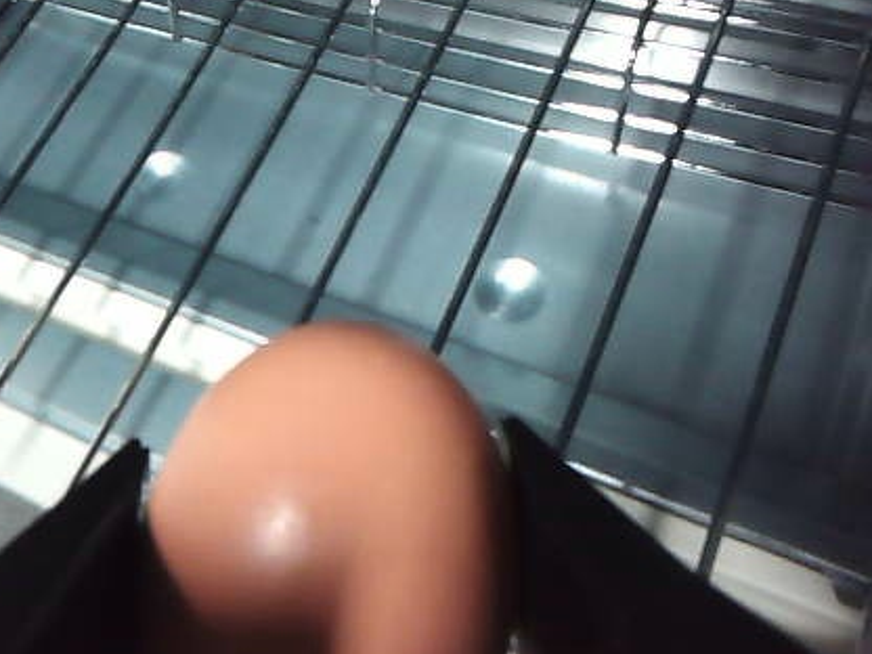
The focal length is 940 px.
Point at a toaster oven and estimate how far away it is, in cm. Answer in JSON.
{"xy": [72, 74], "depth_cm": 30.2}
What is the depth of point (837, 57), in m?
0.242
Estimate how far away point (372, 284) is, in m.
0.245
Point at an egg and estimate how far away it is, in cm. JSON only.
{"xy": [328, 583], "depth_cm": 9.5}
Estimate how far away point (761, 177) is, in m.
0.235
